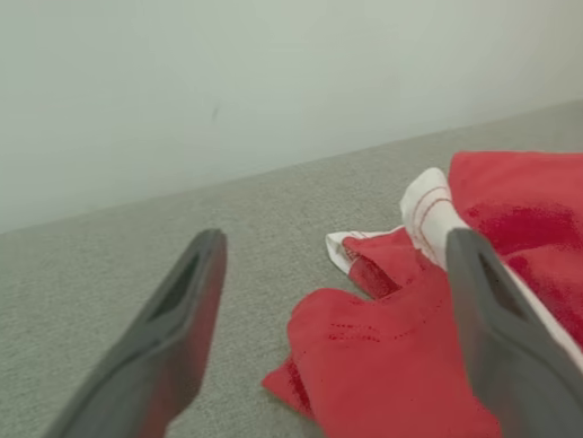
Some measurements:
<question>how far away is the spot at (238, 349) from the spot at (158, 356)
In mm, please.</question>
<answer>147 mm.</answer>
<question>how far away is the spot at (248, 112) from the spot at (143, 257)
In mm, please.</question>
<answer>268 mm.</answer>
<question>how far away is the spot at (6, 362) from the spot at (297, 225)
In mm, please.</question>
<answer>152 mm.</answer>
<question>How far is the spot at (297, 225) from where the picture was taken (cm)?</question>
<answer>30.3 cm.</answer>
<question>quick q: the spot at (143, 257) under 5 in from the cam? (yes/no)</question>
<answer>No.</answer>
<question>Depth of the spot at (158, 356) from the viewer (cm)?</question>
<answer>8.1 cm.</answer>
